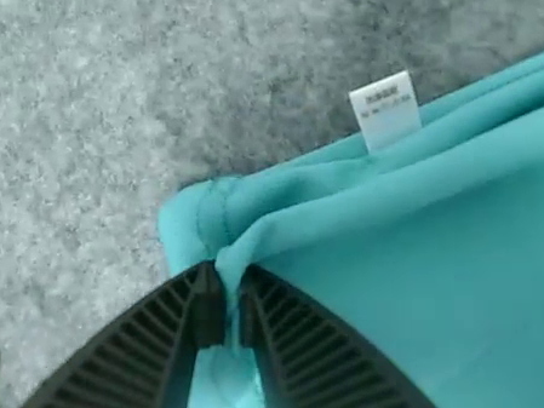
(1) What margin of depth does the spot at pixel (370, 229) have over the spot at pixel (132, 355)?
A: 313 millimeters
B: 151 millimeters
C: 73 millimeters
D: 35 millimeters
Solution: D
(2) Tell me the distance between the camera and the spot at pixel (90, 207).
A: 158 millimeters
B: 286 millimeters
C: 518 millimeters
D: 87 millimeters
Solution: A
(3) please estimate depth for the spot at pixel (179, 248)
A: 59 millimeters
B: 91 millimeters
C: 140 millimeters
Solution: C
